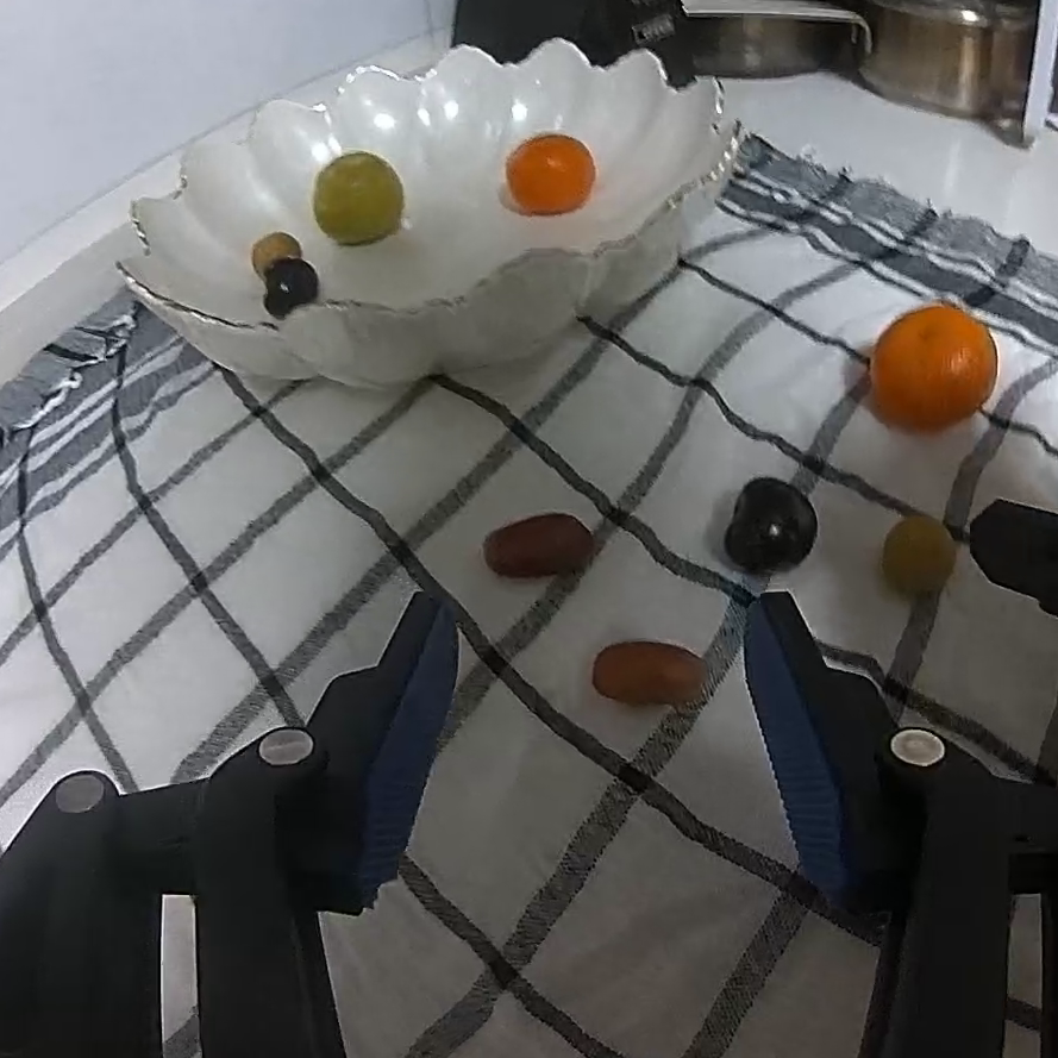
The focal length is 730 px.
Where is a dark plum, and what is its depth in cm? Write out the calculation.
Location: (770, 525)
Opposite edges: (755, 576), (789, 482)
Size in pixels = sqrt((789 - 755)^2 + (576 - 482)^2) = 100 px
True size: about 2.9 cm
Distance = focal length * true size / size in pixels = 730 * 2.9 / 100 = 21.2 cm
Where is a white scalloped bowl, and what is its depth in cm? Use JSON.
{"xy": [609, 281], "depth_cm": 25.5}
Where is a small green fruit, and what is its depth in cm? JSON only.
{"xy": [919, 555], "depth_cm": 19.2}
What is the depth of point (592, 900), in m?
0.146
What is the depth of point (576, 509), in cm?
23.4
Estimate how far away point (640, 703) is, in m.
0.181
